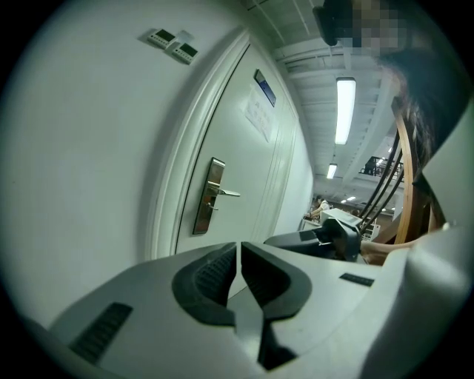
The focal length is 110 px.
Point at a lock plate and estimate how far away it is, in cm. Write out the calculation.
Position in the image: (212, 195)
Endpoints: (200, 234), (218, 160)
Apparent size = √((218 − 200)² + (234 − 160)²) = 76 px
Real size ≈ 32.4 cm
Depth = focal length × real size / apparent size = 110 × 32.4 / 76 = 46.9 cm
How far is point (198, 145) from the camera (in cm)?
37.5
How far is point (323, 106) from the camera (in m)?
1.185
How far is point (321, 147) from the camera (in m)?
2.191
